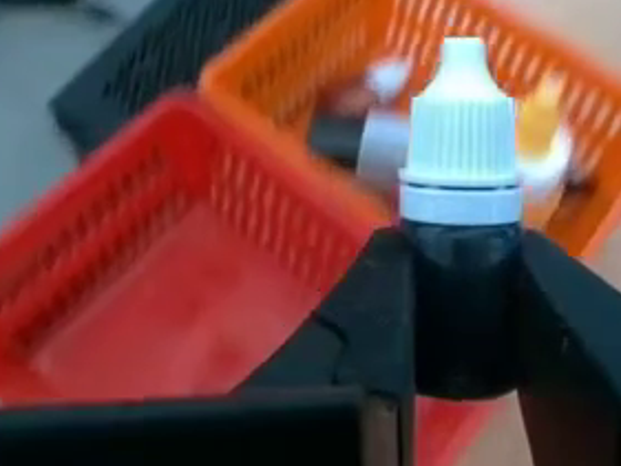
Query: Guess how far the white cap at (462,160) is from the lens.
[a] 19.4 centimeters [b] 9.3 centimeters [c] 2.2 centimeters [d] 4.5 centimeters
Result: [b] 9.3 centimeters
Query: Please tell me how long the white cap at (462,160) is.
Result: 2.6 centimeters
Query: Find the true width of the white cap at (462,160).
Result: 1.4 centimeters
